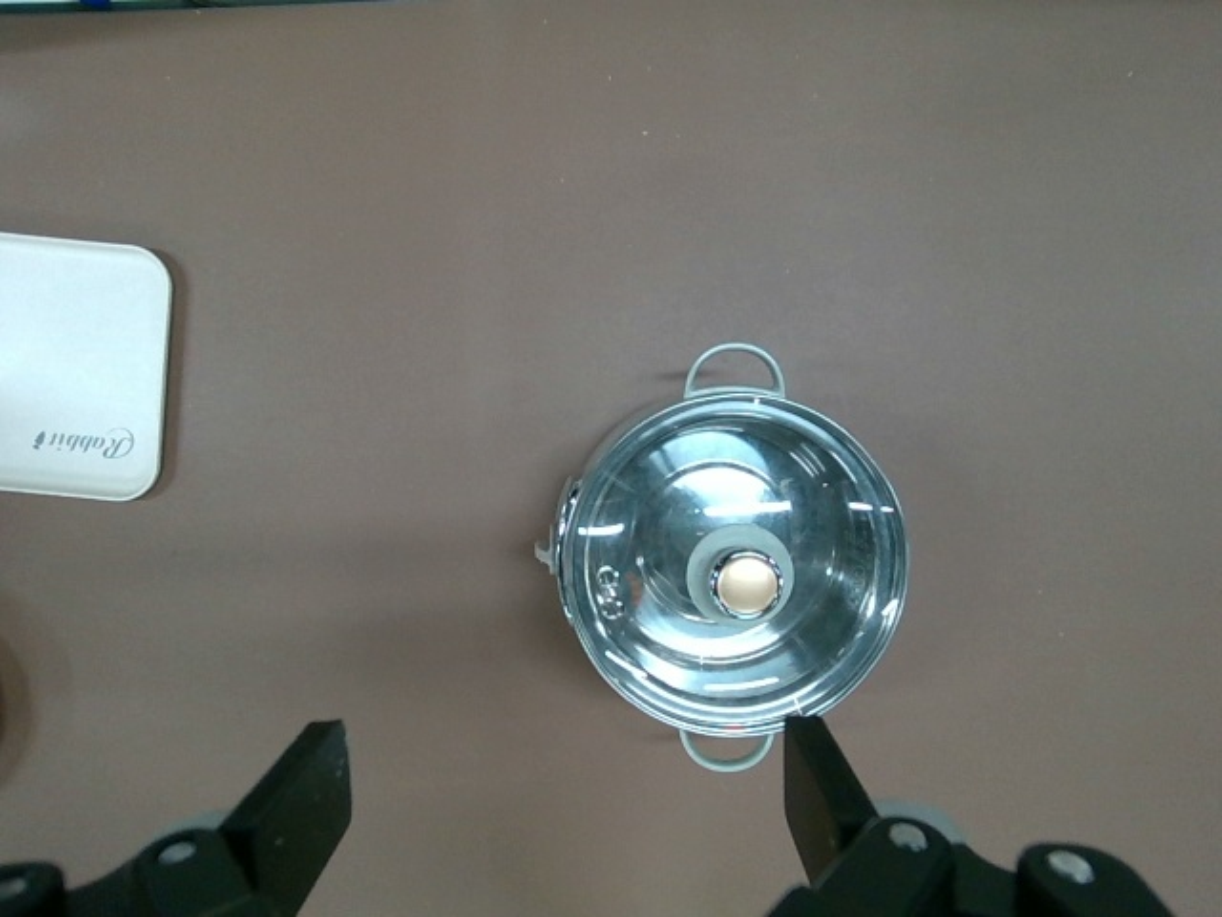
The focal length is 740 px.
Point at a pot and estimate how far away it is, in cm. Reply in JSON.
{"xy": [722, 553], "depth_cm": 47.0}
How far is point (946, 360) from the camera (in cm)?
63.8
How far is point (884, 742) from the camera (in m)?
0.66
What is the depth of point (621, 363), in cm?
64.0
